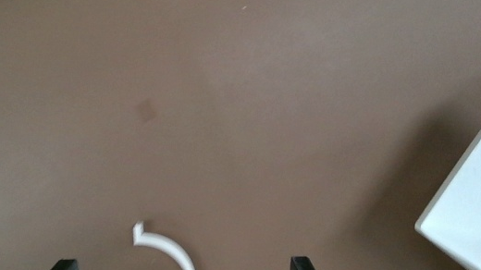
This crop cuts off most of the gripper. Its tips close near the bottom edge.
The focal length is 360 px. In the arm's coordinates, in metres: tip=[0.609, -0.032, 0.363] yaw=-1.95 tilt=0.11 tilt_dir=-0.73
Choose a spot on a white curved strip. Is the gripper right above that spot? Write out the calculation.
White curved strip: at (145, 239)
Going straight down, the gripper lands at: (193, 175)
Offset right in the image ≈ -0.072 m
Offset up in the image ≈ -0.090 m
Image right, in the arm's axes = (cos(yaw), sin(yaw)) = (cos(-1.95), sin(-1.95)) = (-0.370, -0.929)
Image up, in the arm's axes = (-sin(yaw), cos(yaw)) = (0.929, -0.370)
Move = offset right · image right + offset up · image up = -0.072 · (-0.370, -0.929) + (-0.090) · (0.929, -0.370) = (-0.057, 0.100) m
New position = tip + move = (0.609, -0.032) + (-0.057, 0.100) = (0.552, 0.068) m
Length of the move = √((-0.057)² + 0.100²) = 0.115 m
Lined up (within 0.02 m)? 0.115 ≥ 0.02, so no
